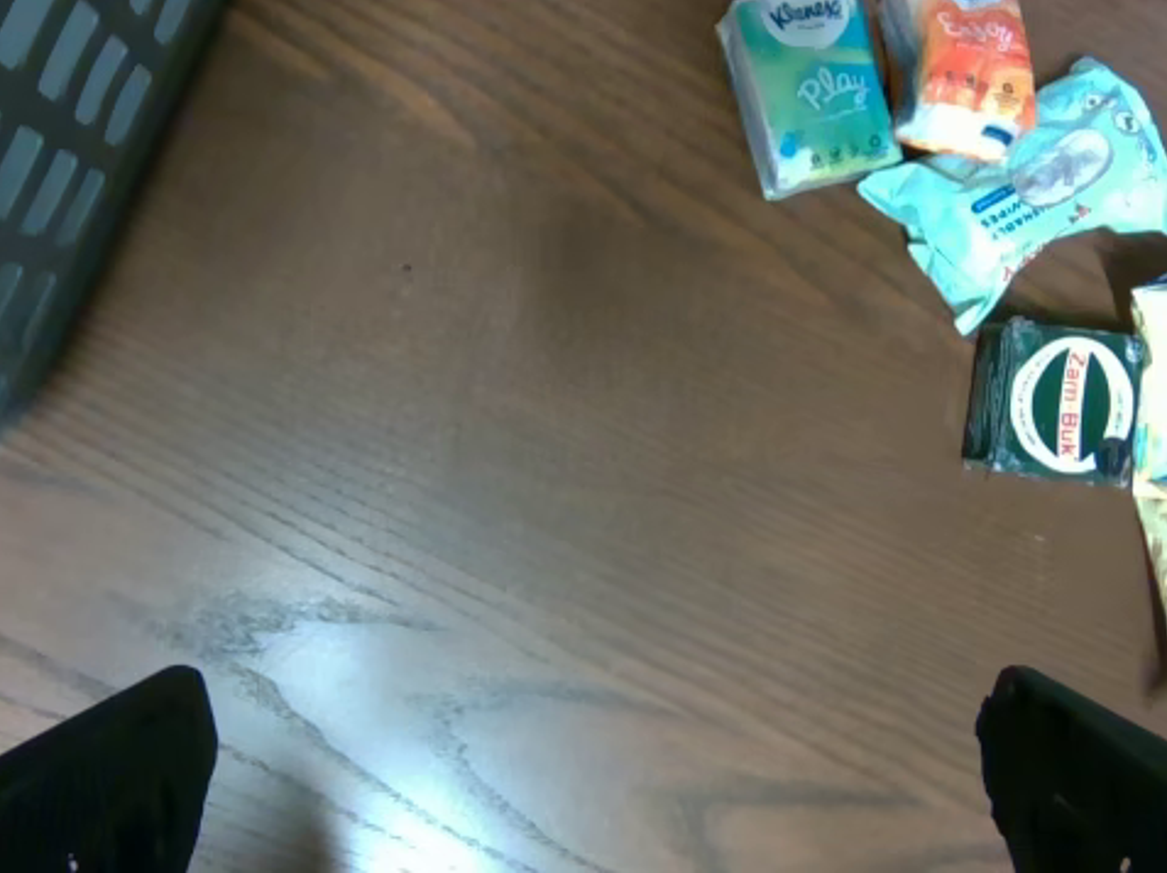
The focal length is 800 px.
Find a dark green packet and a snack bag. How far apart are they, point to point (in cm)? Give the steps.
Dark green packet: pixel (1055, 375), depth ≈ 32.2 cm
Snack bag: pixel (1087, 177), depth ≈ 30.5 cm
Offset in the image plane ≈ 7.6 cm
Depth offset = 32.2 − 30.5 = 1.7 cm
Total distance = √(offset in the image plane² + depth offset²) = √(7.6² + 1.7²) = 7.8 cm
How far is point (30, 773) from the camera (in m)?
0.067
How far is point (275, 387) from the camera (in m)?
0.307
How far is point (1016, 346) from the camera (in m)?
0.322
